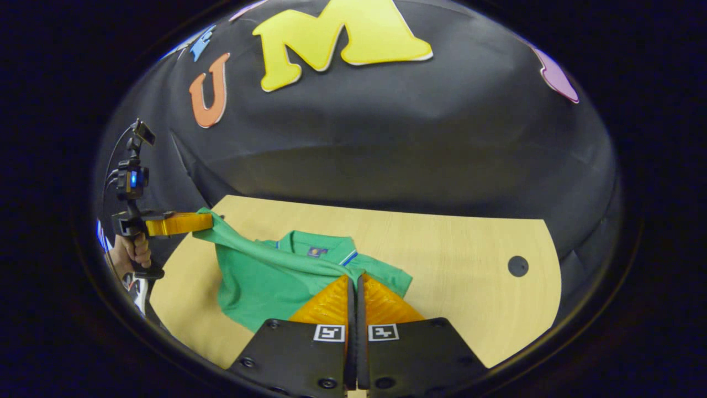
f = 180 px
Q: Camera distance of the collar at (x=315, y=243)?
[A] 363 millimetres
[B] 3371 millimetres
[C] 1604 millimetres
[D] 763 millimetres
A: A
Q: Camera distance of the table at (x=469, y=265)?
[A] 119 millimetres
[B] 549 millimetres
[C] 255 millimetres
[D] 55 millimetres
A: C
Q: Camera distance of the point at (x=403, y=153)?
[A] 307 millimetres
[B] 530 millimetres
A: A
